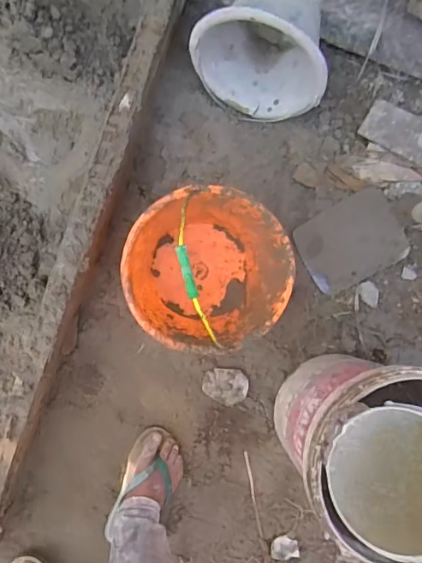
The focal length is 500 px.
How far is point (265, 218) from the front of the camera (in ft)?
2.89

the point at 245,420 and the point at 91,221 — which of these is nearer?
the point at 91,221

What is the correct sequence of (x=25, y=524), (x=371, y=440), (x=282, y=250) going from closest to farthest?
(x=371, y=440) → (x=282, y=250) → (x=25, y=524)

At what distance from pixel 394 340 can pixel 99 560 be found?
0.81m

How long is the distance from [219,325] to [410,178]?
535mm

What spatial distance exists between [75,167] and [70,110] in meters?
0.11

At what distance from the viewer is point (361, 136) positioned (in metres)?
1.11

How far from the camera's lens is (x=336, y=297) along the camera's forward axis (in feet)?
3.61

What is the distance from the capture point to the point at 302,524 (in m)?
1.11

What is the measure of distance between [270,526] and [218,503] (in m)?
0.13

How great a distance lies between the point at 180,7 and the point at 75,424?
89.2 centimetres

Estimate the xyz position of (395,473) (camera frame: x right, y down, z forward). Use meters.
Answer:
(0.237, 0.248, 0.647)

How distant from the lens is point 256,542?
3.641ft

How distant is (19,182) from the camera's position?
104.0 cm

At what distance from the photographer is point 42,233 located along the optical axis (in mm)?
1040

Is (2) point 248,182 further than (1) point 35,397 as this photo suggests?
Yes

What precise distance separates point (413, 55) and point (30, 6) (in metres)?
0.77

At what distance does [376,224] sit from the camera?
3.609 ft

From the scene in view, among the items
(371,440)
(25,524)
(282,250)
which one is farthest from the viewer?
(25,524)

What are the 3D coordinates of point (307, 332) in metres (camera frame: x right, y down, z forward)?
(0.214, 0.112, 1.112)

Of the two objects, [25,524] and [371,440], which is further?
[25,524]

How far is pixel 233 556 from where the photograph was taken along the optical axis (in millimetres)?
1107

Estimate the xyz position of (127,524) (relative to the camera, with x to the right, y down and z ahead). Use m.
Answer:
(-0.165, 0.476, 0.956)
